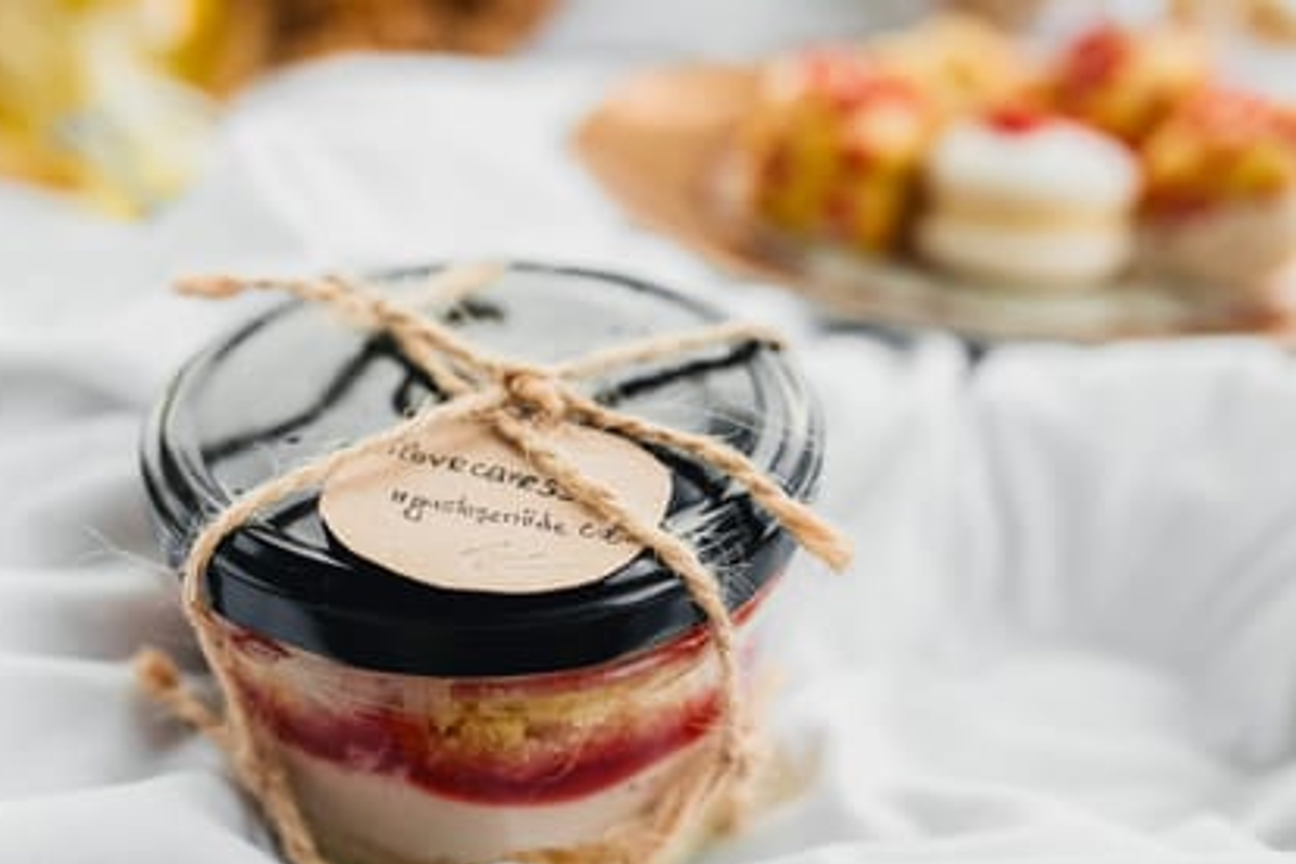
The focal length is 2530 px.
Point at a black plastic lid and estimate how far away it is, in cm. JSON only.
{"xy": [370, 389], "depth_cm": 37.9}
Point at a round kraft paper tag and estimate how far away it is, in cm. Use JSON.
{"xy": [489, 508], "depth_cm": 34.9}
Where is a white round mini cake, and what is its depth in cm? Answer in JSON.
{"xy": [1028, 201], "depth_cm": 58.5}
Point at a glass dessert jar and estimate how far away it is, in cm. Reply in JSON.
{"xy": [458, 662], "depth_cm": 33.8}
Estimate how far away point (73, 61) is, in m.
0.649
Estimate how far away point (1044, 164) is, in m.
0.585
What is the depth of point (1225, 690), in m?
0.438
